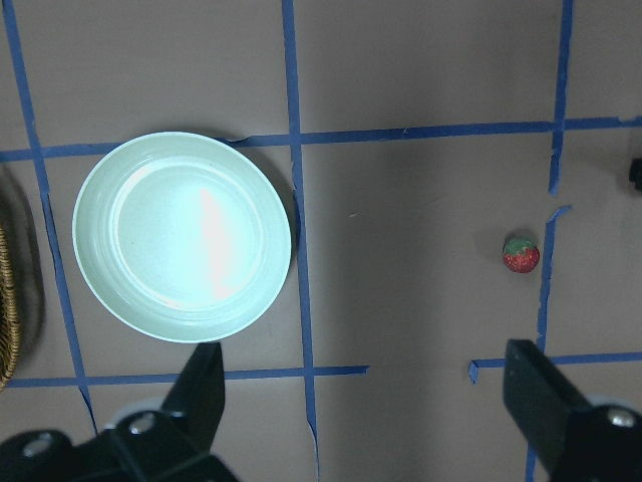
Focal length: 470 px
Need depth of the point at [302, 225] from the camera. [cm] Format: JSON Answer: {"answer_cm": 44.6}
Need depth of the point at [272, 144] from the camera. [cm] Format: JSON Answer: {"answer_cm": 42.7}
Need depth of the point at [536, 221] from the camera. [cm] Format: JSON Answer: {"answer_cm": 44.7}
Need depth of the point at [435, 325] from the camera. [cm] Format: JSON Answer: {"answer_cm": 47.3}
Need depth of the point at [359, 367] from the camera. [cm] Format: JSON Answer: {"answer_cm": 48.5}
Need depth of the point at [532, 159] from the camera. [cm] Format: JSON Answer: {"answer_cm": 43.2}
